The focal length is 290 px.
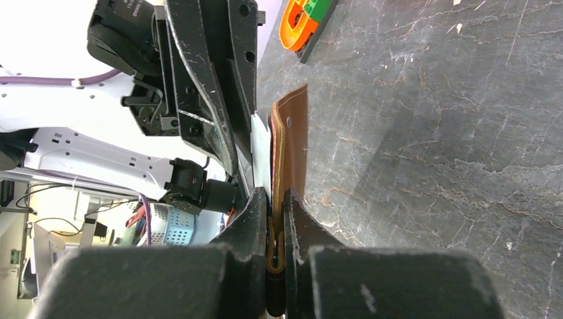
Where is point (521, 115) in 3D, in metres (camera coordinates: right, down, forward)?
(0.141, -0.026, 0.166)

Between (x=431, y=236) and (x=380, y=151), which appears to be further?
(x=380, y=151)

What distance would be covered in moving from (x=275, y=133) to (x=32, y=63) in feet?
2.545

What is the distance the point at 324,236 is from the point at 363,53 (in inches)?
11.23

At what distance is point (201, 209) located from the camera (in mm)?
538

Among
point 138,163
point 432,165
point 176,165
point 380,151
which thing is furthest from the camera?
point 176,165

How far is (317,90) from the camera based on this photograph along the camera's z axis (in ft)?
1.304

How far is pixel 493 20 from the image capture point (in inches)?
7.61

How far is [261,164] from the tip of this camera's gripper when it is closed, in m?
0.018

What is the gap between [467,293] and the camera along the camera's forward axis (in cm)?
3.1

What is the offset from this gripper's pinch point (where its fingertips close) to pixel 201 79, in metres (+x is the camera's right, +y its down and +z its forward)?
(-0.047, -0.067, 0.028)

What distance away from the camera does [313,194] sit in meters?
0.343

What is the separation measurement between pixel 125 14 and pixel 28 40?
1.844ft

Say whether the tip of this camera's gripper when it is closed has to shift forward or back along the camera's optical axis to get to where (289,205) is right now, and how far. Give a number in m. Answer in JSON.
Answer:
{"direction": "back", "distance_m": 0.035}

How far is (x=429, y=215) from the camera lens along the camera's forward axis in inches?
7.97

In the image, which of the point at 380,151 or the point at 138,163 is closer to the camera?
the point at 380,151

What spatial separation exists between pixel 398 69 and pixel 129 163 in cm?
41.6

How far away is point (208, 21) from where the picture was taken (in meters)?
0.190

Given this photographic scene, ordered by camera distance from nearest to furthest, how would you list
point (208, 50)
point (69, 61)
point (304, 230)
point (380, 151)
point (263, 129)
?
1. point (304, 230)
2. point (263, 129)
3. point (208, 50)
4. point (380, 151)
5. point (69, 61)

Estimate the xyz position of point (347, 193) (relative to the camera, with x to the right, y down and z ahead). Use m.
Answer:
(0.068, 0.033, 0.289)

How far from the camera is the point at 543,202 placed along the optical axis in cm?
14.7

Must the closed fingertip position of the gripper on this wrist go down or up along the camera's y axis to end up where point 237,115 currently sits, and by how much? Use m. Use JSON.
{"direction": "up", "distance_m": 0.047}

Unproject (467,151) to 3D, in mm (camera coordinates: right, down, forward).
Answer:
(124, -6, 189)

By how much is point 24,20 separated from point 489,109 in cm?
82.1

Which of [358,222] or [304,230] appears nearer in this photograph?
[304,230]

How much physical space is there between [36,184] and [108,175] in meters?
0.487

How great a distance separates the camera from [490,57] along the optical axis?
0.190 metres
